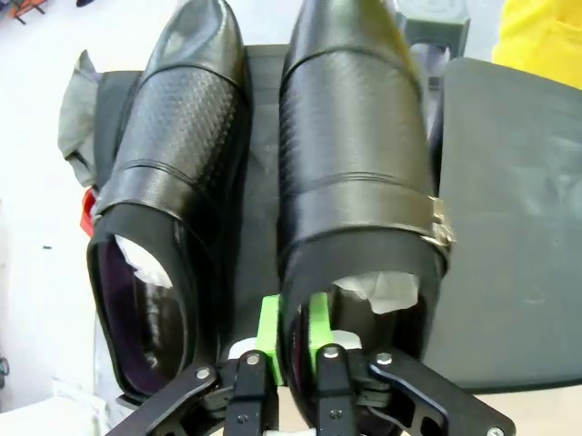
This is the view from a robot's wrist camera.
Are the camera and the spot at pixel (433, 24) more than 440 mm apart? -> yes
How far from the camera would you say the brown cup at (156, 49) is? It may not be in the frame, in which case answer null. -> null
Need depth of the buckled shoe at (355, 136) from the camera. It may not be in the frame, in which case answer null. -> 125 mm
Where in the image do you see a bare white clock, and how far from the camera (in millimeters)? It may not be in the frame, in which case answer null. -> null
